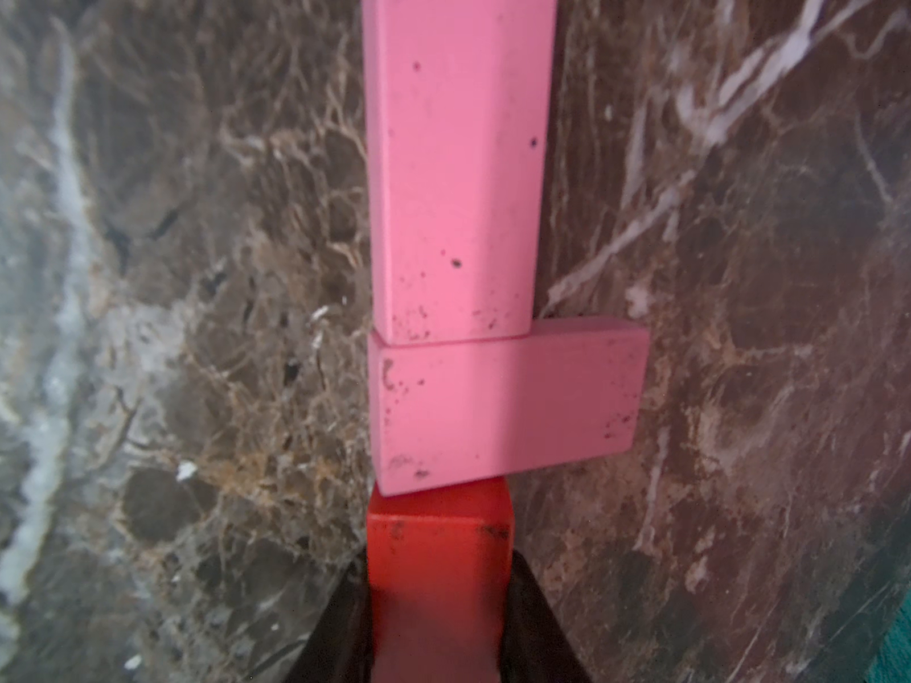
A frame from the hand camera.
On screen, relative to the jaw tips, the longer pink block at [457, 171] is higher.
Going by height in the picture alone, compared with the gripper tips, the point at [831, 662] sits lower.
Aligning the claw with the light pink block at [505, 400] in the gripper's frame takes 1.5 centimeters right and 4.4 centimeters up.
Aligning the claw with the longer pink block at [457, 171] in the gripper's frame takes 0.4 centimeters right and 8.4 centimeters up.
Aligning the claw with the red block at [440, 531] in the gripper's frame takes 0.1 centimeters right and 2.4 centimeters up.
